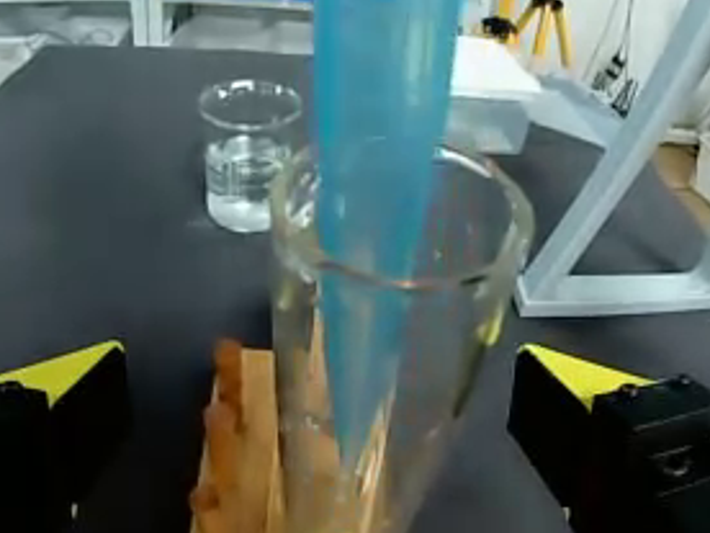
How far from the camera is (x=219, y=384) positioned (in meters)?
0.23

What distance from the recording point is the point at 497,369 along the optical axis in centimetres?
29.0

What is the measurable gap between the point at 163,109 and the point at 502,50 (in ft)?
1.10

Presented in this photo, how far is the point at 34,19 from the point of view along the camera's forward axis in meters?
1.76

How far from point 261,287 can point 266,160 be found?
0.250 feet

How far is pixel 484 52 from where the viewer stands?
47.5 centimetres

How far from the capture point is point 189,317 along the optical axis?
0.29m

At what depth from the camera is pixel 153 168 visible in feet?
1.29

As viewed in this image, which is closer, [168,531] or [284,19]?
[168,531]

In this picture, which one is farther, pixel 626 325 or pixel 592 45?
pixel 592 45

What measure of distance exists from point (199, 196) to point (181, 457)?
0.669ft

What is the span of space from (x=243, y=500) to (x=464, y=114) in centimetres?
34.7

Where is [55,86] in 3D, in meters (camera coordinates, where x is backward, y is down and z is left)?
(-0.482, -0.177, 0.314)

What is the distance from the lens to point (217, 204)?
1.139 feet

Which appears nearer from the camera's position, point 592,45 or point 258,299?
point 258,299

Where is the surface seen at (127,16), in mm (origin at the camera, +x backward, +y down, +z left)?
(-1807, -940, 887)

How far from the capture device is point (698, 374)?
0.947ft

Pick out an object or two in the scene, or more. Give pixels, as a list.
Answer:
- glass test tube (379,413)
- beaker (250,153)
